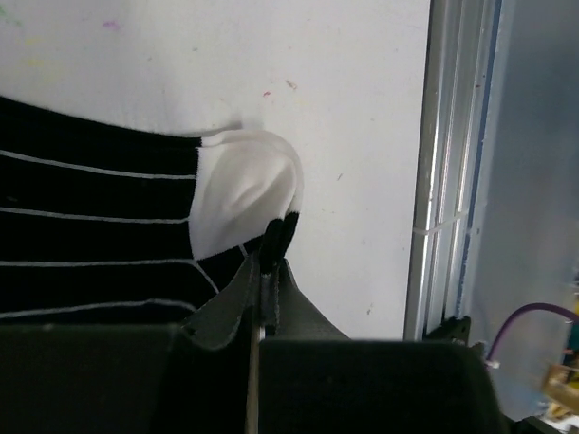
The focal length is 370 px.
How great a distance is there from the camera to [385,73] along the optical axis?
8.26 inches

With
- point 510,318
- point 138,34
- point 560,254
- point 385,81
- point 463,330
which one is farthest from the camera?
point 560,254

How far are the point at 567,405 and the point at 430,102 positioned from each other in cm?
71.7

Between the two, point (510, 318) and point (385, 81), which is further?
point (510, 318)

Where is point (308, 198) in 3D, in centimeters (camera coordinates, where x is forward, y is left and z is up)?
(19.3, -1.0, 1.0)

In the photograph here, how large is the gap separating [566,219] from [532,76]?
290 mm

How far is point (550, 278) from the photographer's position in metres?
0.55

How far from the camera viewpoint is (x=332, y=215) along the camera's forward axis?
0.21m

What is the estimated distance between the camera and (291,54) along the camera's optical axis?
166 millimetres

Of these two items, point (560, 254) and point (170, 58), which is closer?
point (170, 58)

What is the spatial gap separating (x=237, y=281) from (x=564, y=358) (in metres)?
0.94

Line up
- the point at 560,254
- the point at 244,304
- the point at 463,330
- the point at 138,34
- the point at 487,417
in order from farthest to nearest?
the point at 560,254 → the point at 463,330 → the point at 138,34 → the point at 244,304 → the point at 487,417

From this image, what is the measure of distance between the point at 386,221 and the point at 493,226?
17.7cm

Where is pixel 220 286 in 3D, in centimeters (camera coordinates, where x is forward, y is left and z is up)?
(15.7, 2.9, -3.0)

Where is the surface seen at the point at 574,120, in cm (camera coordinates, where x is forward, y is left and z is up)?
(44.7, -34.3, 11.6)

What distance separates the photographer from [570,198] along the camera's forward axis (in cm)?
51.6

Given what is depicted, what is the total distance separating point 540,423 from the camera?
1.004ft

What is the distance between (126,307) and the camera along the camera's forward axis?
5.40 inches

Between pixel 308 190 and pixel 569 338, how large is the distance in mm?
847

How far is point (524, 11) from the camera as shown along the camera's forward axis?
11.75 inches

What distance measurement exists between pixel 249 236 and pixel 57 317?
0.07 m

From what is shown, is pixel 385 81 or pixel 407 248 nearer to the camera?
pixel 385 81

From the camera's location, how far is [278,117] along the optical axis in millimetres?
169
